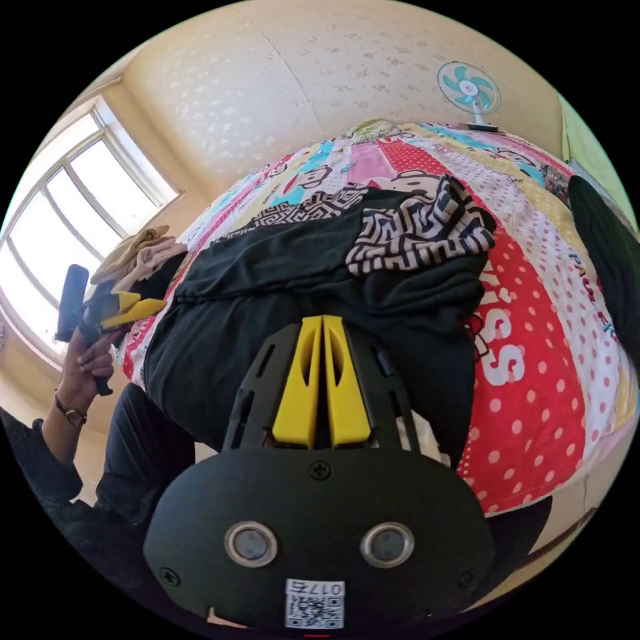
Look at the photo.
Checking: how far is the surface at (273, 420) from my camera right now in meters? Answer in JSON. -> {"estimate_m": 0.063}
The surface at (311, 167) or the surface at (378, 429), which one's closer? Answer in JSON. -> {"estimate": "surface at (378, 429)"}
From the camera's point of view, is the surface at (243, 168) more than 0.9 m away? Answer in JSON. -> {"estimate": true}
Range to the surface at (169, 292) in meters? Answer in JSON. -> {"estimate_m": 0.399}
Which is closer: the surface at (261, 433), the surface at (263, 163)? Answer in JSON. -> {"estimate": "surface at (261, 433)"}
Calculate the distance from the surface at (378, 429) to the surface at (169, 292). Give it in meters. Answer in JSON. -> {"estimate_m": 0.557}
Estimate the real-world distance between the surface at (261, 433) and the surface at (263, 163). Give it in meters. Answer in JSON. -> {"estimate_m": 1.779}
